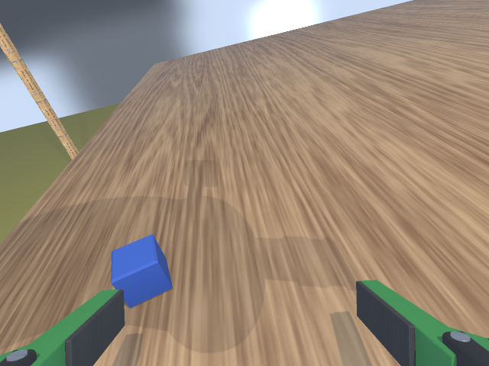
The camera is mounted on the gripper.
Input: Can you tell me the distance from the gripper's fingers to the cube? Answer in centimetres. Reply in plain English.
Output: The separation between the fingertips and the cube measures 8.4 cm.
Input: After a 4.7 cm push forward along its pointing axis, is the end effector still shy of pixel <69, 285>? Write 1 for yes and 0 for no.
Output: 1
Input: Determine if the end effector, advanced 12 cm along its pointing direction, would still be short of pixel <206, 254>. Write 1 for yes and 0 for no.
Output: 0
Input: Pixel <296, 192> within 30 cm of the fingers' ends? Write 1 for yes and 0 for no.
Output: 1
